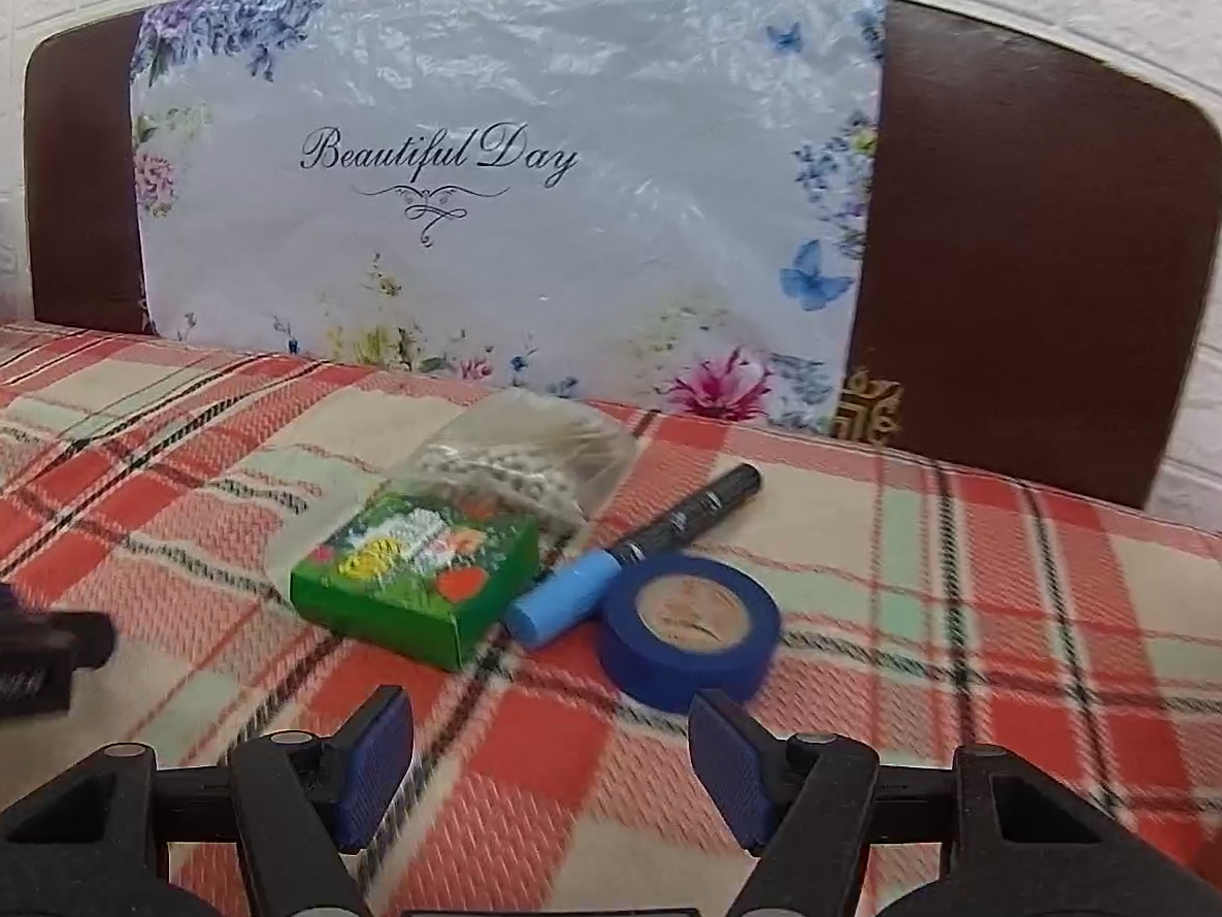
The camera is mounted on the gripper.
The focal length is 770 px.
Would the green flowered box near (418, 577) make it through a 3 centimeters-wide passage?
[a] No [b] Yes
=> [a] No
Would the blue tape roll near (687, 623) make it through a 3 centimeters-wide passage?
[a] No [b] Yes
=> [a] No
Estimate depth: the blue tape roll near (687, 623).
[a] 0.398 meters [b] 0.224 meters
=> [b] 0.224 meters
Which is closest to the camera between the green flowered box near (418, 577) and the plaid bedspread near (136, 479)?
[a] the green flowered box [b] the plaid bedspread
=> [a] the green flowered box
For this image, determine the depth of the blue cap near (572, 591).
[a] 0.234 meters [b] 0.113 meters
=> [a] 0.234 meters
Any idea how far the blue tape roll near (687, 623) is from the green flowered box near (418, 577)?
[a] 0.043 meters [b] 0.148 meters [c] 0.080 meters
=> [c] 0.080 meters
